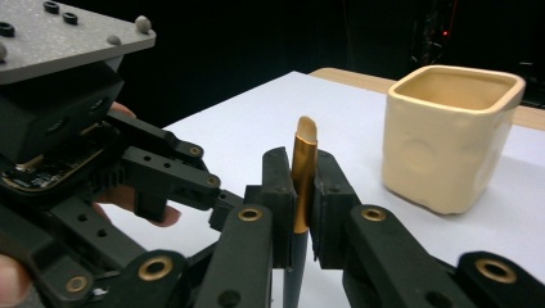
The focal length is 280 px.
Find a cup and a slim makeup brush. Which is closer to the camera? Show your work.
Cup: at (449, 155), depth ≈ 21.6 cm
Slim makeup brush: at (303, 171), depth ≈ 8.4 cm
Compare the depths: 8.4 < 21.6
Closer to the camera: slim makeup brush
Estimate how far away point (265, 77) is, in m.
1.55
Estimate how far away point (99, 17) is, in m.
0.10
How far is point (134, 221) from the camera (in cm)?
32.1
